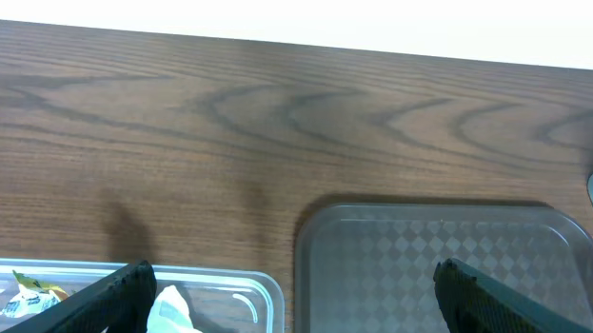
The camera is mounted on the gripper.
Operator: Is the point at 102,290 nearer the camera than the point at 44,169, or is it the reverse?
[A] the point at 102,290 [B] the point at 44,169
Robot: A
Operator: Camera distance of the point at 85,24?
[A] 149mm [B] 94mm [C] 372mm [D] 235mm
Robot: C
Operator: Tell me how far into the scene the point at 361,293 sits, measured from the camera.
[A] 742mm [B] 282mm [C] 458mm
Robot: B
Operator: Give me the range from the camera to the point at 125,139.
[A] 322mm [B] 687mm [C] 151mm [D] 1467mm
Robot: A
